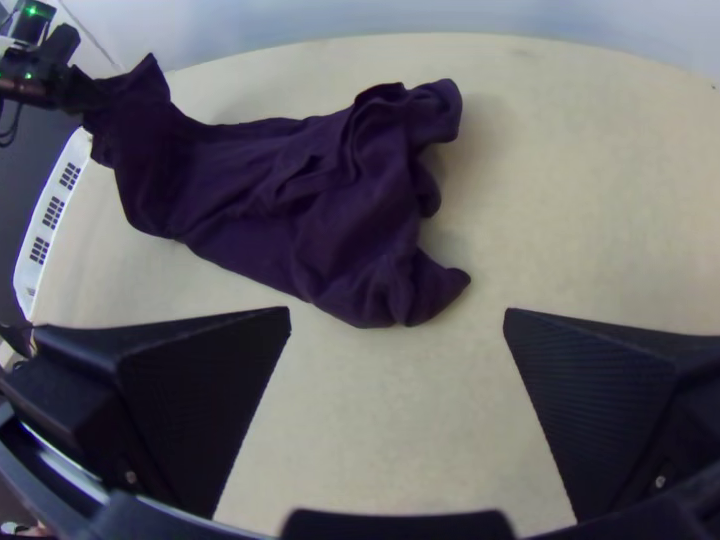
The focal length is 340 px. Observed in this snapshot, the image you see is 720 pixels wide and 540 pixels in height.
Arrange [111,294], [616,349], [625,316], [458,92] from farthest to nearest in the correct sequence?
1. [111,294]
2. [458,92]
3. [625,316]
4. [616,349]

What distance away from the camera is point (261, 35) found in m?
0.594

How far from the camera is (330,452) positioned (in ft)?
0.858

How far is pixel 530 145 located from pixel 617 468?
30.8 centimetres

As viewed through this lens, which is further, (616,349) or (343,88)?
(343,88)

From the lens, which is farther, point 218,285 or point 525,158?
point 218,285

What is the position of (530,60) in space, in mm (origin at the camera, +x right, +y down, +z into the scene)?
(199, -247, 315)

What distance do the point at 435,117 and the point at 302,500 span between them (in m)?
0.354

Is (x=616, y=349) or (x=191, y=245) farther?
(x=191, y=245)

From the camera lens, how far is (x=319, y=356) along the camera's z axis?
29.1 cm

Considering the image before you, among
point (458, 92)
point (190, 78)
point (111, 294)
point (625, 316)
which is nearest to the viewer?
point (625, 316)

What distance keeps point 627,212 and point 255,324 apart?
0.306 m

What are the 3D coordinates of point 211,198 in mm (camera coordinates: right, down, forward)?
(-167, -75, 352)

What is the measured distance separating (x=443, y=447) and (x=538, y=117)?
32.1cm

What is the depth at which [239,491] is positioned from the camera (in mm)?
274

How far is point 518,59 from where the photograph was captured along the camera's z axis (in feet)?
1.050

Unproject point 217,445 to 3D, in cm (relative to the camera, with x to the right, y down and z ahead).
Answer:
(-3.6, 4.3, 7.1)

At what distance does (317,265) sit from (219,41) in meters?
0.715

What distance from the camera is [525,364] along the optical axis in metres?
0.091

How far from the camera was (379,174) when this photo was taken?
0.256 meters

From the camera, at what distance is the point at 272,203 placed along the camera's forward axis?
0.297 meters

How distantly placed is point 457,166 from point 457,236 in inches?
2.83

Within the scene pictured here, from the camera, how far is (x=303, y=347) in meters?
0.298
